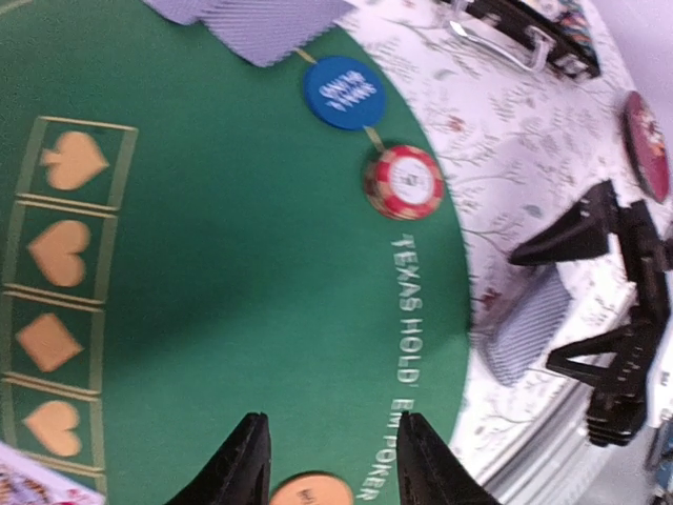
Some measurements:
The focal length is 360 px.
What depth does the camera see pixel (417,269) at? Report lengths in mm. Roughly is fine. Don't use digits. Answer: two hundred four millimetres
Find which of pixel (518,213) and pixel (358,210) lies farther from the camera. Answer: pixel (518,213)
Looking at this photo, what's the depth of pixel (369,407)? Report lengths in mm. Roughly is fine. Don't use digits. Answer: one hundred eighty-eight millimetres
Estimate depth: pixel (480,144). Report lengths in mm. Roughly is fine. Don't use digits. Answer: two hundred thirty-three millimetres
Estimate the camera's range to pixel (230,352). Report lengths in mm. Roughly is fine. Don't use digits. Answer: one hundred sixty-five millimetres
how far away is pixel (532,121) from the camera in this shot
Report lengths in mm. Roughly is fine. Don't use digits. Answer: two hundred fifty-nine millimetres
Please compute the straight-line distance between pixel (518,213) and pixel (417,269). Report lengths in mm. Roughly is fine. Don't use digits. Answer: one hundred four millimetres
